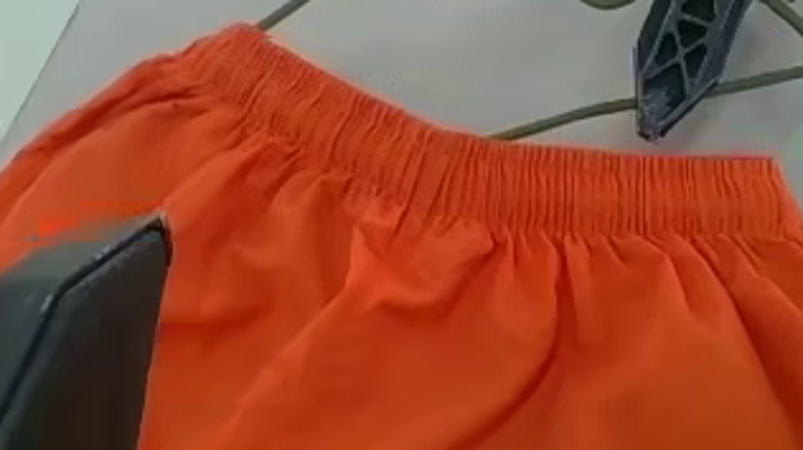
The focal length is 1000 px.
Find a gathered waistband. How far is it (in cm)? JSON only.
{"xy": [440, 174], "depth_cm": 36.3}
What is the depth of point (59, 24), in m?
0.544
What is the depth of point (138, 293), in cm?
9.3
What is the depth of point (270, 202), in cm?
36.9
